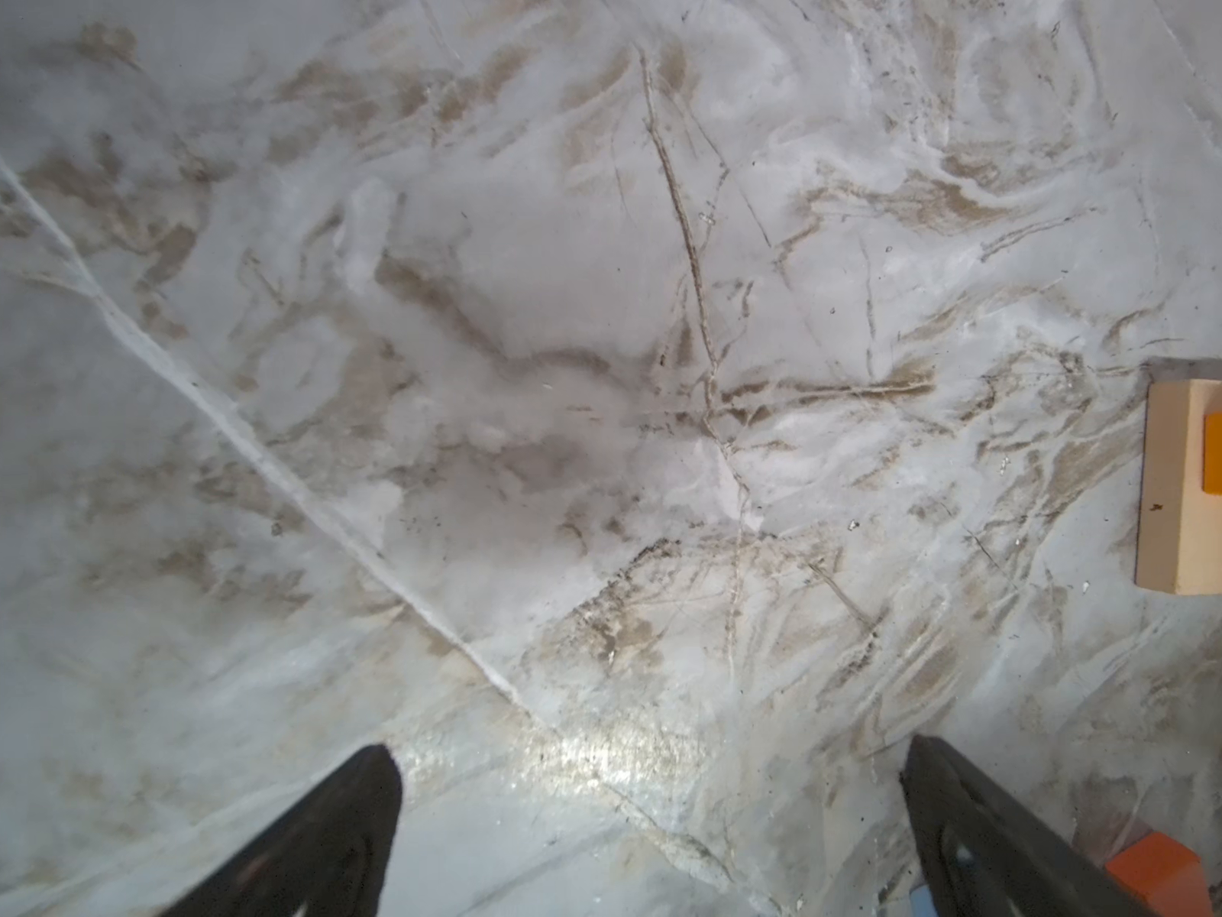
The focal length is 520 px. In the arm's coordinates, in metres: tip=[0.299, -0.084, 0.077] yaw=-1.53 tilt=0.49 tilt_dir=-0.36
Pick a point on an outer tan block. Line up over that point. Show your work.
Outer tan block: at (1185, 523)
Where the gripper would land: (604, 646)
Error right in the picture ≈ 0.215 m
Error up in the picture ≈ 0.034 m
Picture right, in the arm's axes = (cos(yaw), sin(yaw)) = (cos(-1.53), sin(-1.53)) = (0.041, -0.999)
Picture up, in the arm's axes = (-sin(yaw), cos(yaw)) = (0.999, 0.041)
Move = error right · picture right + error up · picture up = 0.215 · (0.041, -0.999) + 0.034 · (0.999, 0.041) = (0.043, -0.213) m
New position = tip + move = (0.299, -0.084) + (0.043, -0.213) = (0.342, -0.297) m
Distance to move = √(0.043² + (-0.213)²) = 0.217 m
Already lined up (within 0.02 m)? 0.217 ≥ 0.02, so no
